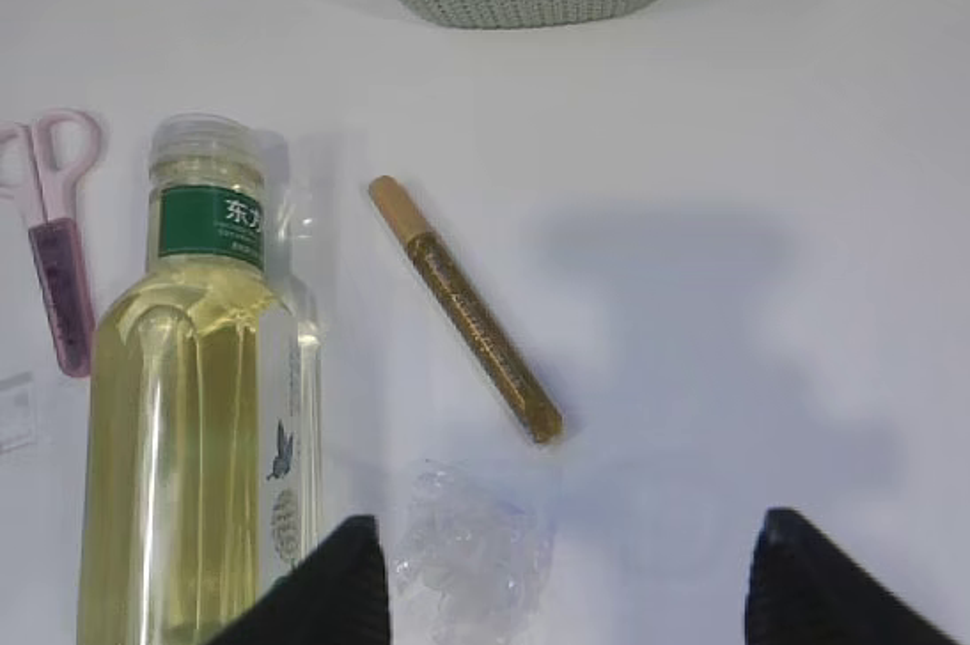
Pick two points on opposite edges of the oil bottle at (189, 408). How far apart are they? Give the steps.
Real span ≈ 8.0 cm
Edge pixels: (88, 404), (320, 415)
Apparent span = √((320 − 88)² + (415 − 404)²) = 232 px
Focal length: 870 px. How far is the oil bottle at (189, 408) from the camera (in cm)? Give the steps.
Distance = focal length × real span ÷ apparent span = 870 × 8.0 ÷ 232 = 30.0 cm
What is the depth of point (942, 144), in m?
0.349
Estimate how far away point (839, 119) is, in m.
0.356
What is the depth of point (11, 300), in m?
0.363
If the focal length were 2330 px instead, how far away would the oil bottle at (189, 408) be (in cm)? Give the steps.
Distance = focal length × real span ÷ apparent span = 2330 × 8.0 ÷ 232 = 80.3 cm
